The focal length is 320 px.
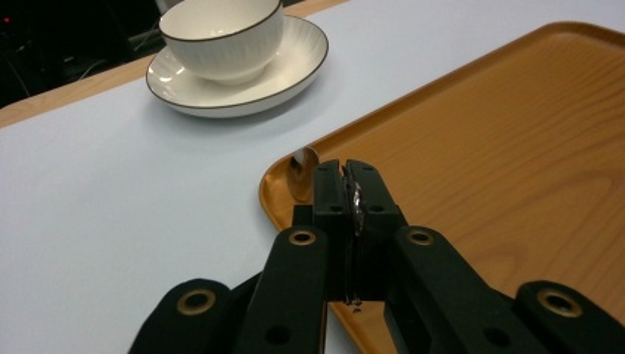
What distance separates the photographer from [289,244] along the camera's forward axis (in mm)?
72

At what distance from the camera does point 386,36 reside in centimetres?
37.7

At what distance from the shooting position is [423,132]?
258 mm

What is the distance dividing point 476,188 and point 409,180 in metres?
0.04

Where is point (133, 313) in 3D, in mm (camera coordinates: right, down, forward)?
(-105, 81, 186)

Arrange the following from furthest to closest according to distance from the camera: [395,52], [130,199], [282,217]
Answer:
[395,52] → [130,199] → [282,217]

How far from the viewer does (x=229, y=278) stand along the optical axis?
0.20 m

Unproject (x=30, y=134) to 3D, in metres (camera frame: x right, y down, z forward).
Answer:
(-0.280, -0.041, 0.316)

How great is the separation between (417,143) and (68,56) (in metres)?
2.10

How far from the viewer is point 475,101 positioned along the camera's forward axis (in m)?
0.28

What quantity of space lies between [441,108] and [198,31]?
24.9cm

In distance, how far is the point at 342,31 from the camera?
393mm

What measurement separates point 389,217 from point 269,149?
0.20 m

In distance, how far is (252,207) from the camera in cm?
22.9

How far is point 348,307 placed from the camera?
0.576 ft

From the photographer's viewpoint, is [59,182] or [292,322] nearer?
[292,322]

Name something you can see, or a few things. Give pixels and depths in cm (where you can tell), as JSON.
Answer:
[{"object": "dark-rimmed bowl", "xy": [221, 37], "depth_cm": 25.5}, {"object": "thin metal spoon", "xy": [302, 171]}]

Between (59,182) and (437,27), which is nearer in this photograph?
(59,182)
